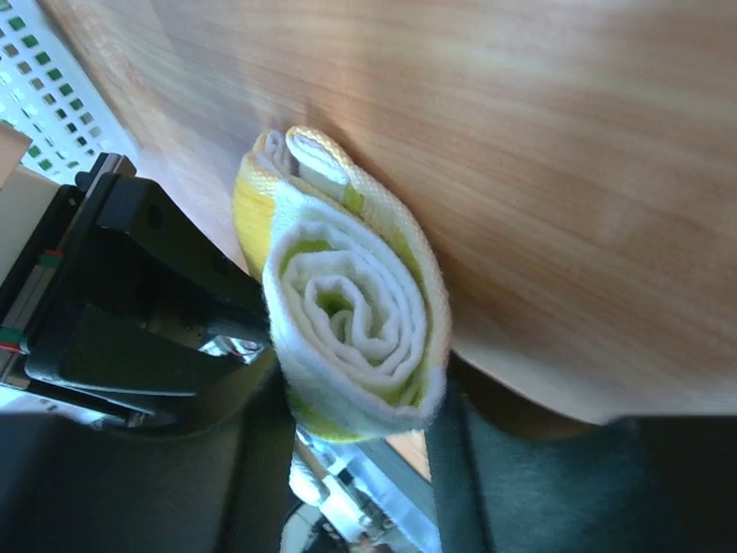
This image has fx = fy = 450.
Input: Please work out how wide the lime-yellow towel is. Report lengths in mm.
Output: 40 mm.
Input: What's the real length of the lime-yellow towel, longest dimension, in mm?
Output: 80 mm.
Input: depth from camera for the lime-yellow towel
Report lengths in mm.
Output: 111 mm.
